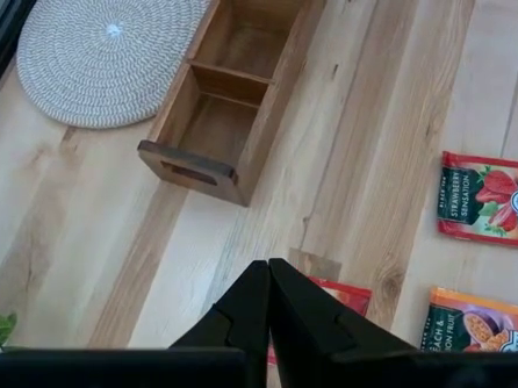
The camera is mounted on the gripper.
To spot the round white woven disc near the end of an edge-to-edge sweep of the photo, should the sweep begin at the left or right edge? right
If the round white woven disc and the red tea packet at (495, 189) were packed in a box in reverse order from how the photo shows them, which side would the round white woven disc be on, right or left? right
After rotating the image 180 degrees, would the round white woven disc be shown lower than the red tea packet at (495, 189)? yes
